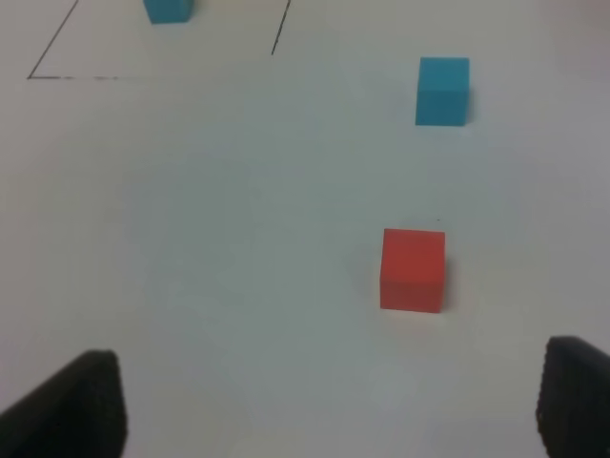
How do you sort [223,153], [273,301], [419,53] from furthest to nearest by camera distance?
[419,53]
[223,153]
[273,301]

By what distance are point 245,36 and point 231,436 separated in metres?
0.417

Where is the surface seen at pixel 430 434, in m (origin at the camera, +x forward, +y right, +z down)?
(0.346, 0.073, 0.121)

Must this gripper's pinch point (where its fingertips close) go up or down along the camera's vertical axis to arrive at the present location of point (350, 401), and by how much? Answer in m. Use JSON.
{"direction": "down", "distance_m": 0.076}

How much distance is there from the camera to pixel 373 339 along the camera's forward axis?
387 millimetres

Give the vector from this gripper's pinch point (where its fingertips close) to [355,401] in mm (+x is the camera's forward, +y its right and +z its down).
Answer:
(241, 27, 76)

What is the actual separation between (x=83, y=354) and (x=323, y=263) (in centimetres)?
17.7

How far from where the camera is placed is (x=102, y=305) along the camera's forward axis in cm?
41.9

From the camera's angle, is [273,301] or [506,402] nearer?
[506,402]

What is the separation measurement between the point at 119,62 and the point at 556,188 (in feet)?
1.423

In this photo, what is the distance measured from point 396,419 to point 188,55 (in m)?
0.420

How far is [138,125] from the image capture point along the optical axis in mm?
537

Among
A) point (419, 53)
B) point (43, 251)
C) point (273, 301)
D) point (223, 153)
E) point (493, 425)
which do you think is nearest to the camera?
point (493, 425)

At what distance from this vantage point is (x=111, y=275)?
0.435 m

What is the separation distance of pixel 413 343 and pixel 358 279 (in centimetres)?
6.1

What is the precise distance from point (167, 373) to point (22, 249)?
0.556ft

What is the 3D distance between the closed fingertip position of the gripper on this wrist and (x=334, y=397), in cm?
25.5

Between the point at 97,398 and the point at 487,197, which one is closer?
the point at 97,398

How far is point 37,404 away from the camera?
94mm

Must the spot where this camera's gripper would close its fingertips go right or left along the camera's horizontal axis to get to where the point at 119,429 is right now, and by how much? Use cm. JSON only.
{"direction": "left", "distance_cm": 4.0}

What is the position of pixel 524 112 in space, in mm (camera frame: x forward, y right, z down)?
(508, 189, -102)

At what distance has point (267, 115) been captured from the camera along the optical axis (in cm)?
53.2

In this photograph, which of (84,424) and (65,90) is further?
(65,90)

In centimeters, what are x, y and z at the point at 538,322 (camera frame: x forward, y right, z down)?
(38.5, 15.2, 6.1)

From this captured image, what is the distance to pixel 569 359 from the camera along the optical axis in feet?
0.350

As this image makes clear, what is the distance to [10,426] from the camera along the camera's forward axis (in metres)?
0.088

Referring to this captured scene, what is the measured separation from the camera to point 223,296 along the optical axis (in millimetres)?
416
